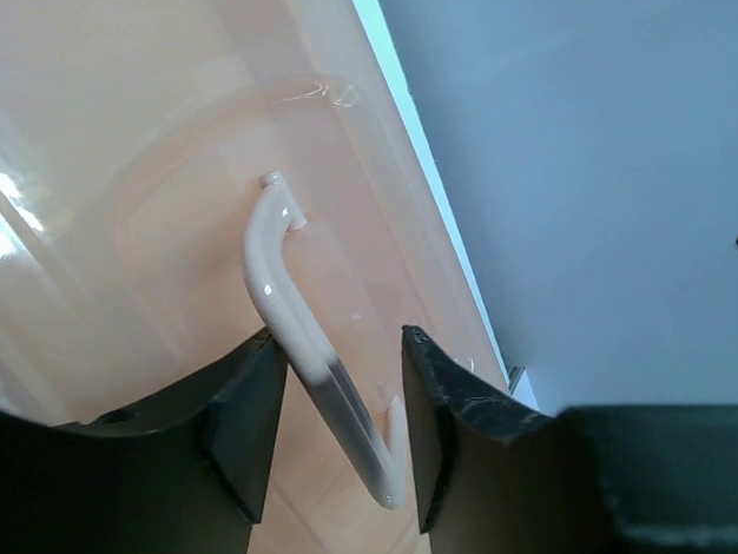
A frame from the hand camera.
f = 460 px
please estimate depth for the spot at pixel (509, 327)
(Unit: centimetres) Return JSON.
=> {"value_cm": 80.6}
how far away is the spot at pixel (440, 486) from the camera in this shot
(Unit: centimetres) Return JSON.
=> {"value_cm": 8.1}
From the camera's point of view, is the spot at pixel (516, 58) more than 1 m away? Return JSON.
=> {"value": false}
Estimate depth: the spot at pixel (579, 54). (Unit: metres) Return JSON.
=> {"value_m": 0.557}
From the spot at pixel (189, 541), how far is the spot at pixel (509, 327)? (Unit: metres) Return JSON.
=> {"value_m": 0.782}
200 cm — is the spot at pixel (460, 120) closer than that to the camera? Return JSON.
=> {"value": true}
